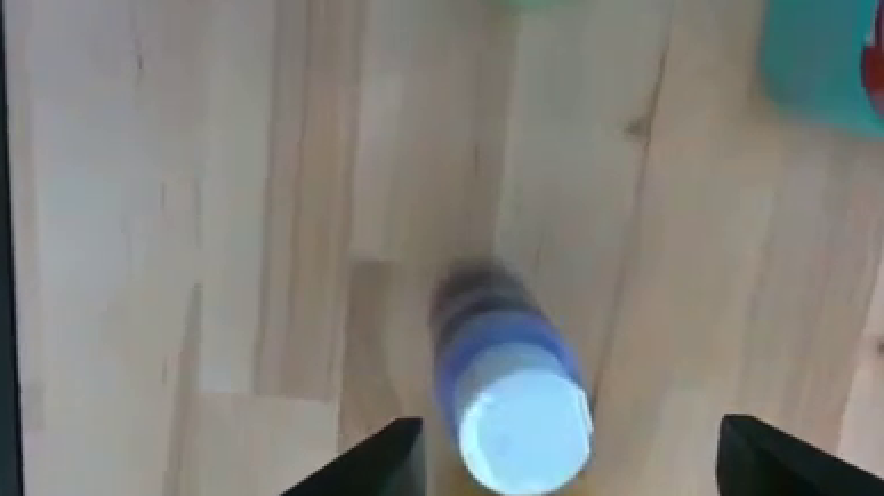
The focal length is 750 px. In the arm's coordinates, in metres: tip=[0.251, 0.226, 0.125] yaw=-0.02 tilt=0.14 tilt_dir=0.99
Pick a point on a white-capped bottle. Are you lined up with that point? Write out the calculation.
White-capped bottle: at (519, 426)
Spot straight below the gripper: (558, 375)
Offset right in the image ≈ -0.008 m
Offset up in the image ≈ -0.009 m
Image right, in the arm's axes = (cos(yaw), sin(yaw)) = (cos(-0.02), sin(-0.02)) = (1.000, -0.020)
Image up, in the arm's axes = (-sin(yaw), cos(yaw)) = (0.020, 1.000)
Move = offset right × image right + offset up × image up = -0.008 × (1.000, -0.020) + (-0.009) × (0.020, 1.000) = (-0.008, -0.009) m
New position = tip + move = (0.251, 0.226) + (-0.008, -0.009) = (0.243, 0.217) m
Distance to move = √((-0.008)² + (-0.009)²) = 0.012 m
Lined up (within 0.02 m)? 0.012 < 0.02, so yes
